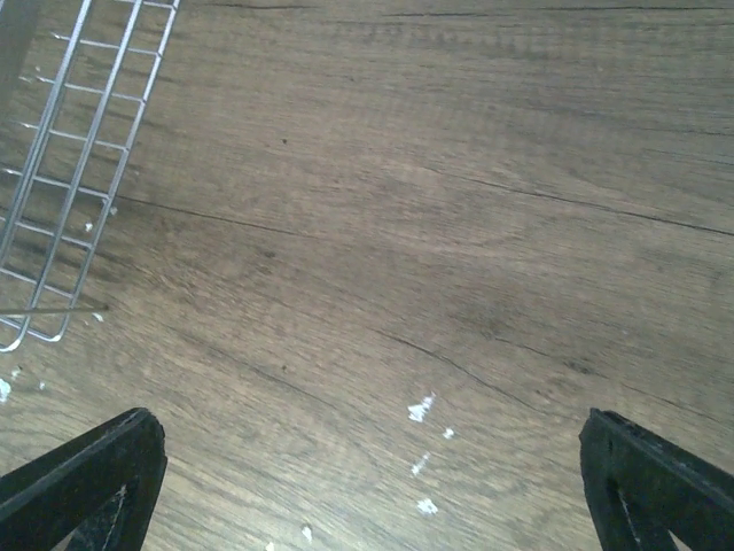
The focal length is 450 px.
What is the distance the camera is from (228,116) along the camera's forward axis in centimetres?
27.2

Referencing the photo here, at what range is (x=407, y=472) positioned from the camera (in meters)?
0.216

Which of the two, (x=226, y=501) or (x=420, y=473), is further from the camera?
(x=226, y=501)

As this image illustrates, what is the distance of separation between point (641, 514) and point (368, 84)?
0.232 m

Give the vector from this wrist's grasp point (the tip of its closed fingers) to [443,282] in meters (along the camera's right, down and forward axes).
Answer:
(0.038, -0.031, 0.129)

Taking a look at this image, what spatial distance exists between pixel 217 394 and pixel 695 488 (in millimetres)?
231

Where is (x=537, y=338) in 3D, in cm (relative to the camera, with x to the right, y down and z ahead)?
(8.1, 2.9, 20.8)

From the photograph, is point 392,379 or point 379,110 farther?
point 379,110

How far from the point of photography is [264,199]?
0.258 meters

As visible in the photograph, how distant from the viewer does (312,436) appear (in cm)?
23.1

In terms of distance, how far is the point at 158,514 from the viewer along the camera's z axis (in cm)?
25.0

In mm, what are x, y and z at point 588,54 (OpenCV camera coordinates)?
(111, -109, 219)

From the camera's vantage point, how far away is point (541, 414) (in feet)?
0.667

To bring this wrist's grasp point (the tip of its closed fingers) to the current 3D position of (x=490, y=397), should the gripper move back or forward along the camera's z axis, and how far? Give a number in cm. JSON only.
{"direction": "forward", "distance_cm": 11.5}

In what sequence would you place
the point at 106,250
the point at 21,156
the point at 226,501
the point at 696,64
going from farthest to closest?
the point at 21,156 > the point at 106,250 > the point at 226,501 > the point at 696,64

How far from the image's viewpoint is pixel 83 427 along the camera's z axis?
0.891 ft

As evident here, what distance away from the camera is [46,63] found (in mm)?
322

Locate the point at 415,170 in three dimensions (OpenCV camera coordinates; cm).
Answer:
(2.7, -5.5, 23.5)

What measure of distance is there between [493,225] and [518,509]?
132 millimetres

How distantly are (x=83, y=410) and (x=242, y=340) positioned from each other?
0.118m

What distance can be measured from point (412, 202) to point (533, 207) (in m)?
0.060

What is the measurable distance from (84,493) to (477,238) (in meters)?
0.190

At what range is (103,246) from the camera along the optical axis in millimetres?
286

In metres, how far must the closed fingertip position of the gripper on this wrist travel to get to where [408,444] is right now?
0.133

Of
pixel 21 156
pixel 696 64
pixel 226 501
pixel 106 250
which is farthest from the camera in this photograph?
pixel 21 156

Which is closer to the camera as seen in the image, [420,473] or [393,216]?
[420,473]

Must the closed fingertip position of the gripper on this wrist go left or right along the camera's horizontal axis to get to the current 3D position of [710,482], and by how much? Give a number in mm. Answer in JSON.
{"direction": "right", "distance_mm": 47}
